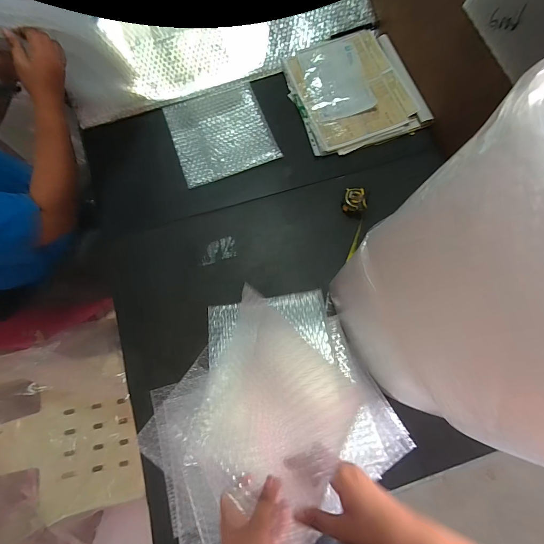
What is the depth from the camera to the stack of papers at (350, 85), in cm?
76.8
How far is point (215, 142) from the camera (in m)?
0.756
